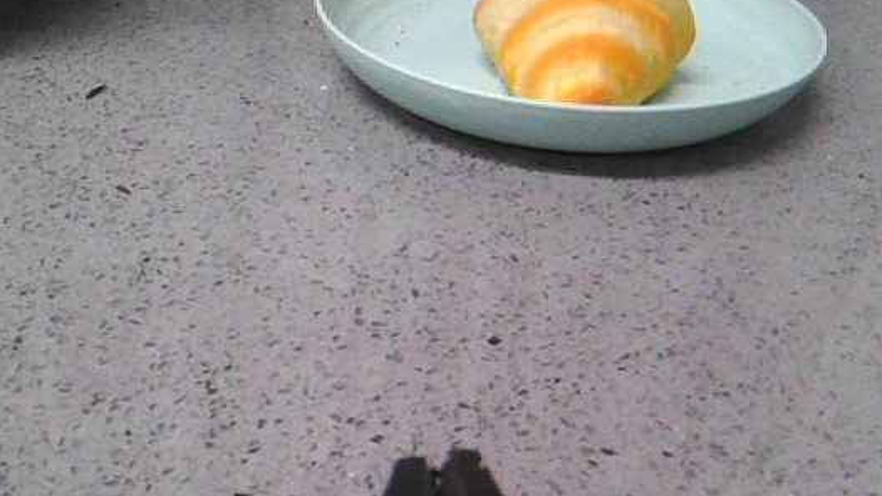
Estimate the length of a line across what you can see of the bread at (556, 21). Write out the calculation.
Physical size ~ 8.5 cm
Edge pixels: (475, 21), (693, 21)
Apparent size = 693 - 475 = 218 px
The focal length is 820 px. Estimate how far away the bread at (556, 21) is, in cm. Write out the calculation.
Depth = focal length * physical size / apparent size = 820 * 8.5 / 218 = 32.0 cm
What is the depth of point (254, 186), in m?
0.267
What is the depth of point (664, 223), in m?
0.263
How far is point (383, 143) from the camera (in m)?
0.295
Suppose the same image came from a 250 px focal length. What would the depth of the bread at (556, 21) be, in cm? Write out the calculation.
Depth = focal length * physical size / apparent size = 250 * 8.5 / 218 = 9.7 cm
